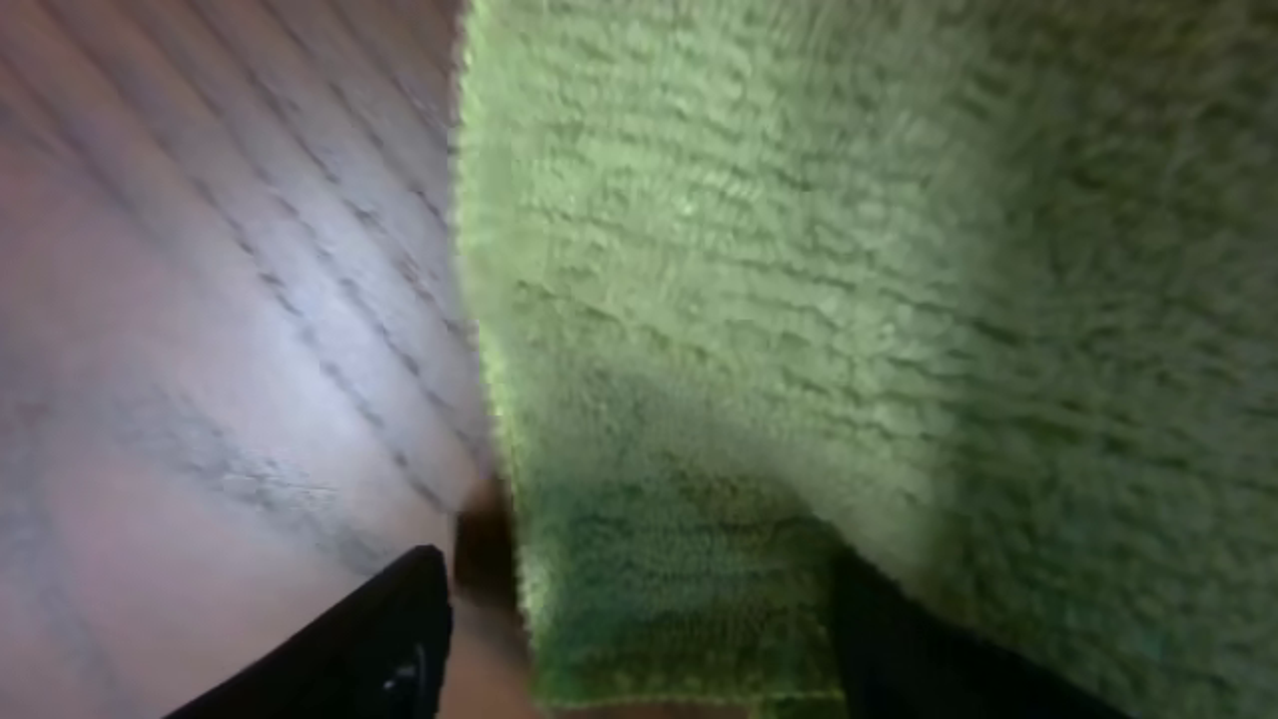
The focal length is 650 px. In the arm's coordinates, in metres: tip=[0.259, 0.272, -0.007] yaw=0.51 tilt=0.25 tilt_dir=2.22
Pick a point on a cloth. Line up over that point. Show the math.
Cloth: at (859, 300)
Spot straight below the gripper: (632, 583)
Offset right in the picture ≈ 0.027 m
Offset up in the picture ≈ 0.044 m
Picture right, in the arm's axes = (cos(yaw), sin(yaw)) = (cos(0.51), sin(0.51)) = (0.873, 0.488)
Picture up, in the arm's axes = (-sin(yaw), cos(yaw)) = (-0.488, 0.873)
Move = offset right · picture right + offset up · picture up = 0.027 · (0.873, 0.488) + 0.044 · (-0.488, 0.873) = (0.002, 0.052) m
Goal = tip + move = (0.259, 0.272) + (0.002, 0.052) = (0.261, 0.324) m
Distance to move = √(0.002² + 0.052²) = 0.052 m
Already lined up (within 0.02 m)? 0.052 ≥ 0.02, so no
